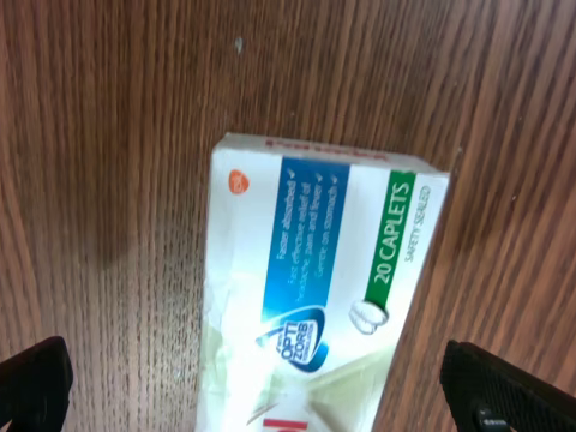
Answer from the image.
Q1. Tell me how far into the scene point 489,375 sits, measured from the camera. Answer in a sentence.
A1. Measured from the camera, point 489,375 is 80 millimetres away.

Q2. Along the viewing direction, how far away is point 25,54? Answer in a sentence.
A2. The picture puts point 25,54 at a depth of 93 millimetres.

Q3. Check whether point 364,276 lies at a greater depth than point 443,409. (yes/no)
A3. No

